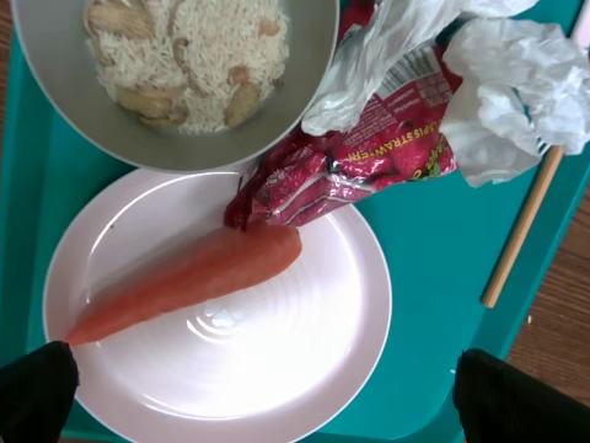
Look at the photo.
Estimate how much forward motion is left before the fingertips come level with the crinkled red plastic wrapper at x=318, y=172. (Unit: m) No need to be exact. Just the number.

0.09

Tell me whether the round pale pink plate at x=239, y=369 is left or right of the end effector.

left

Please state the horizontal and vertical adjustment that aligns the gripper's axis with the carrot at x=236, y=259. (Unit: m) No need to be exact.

left 0.01; down 0.03

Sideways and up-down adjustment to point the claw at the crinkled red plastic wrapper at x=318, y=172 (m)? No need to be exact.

right 0.02; up 0.02

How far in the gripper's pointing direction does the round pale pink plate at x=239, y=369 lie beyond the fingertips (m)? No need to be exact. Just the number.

0.11

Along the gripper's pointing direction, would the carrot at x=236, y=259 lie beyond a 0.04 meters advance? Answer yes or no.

yes

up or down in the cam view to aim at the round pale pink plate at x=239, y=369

down

